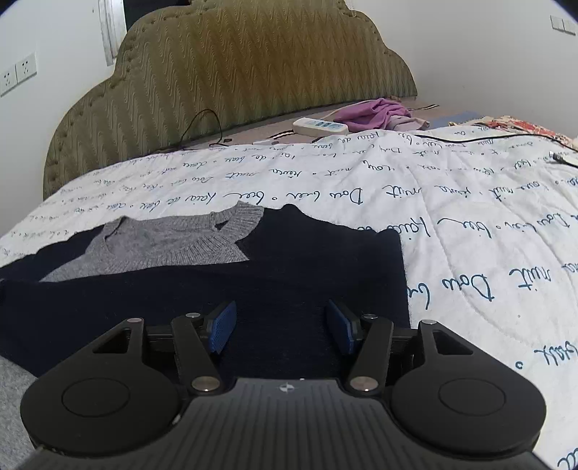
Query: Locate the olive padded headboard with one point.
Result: (253, 72)
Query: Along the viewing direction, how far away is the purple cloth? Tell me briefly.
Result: Roughly 26.1 inches from the viewpoint.
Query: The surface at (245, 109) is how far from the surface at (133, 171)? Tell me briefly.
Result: About 25.2 inches apart.
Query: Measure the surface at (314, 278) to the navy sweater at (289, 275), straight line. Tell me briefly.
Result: approx 0.6 inches
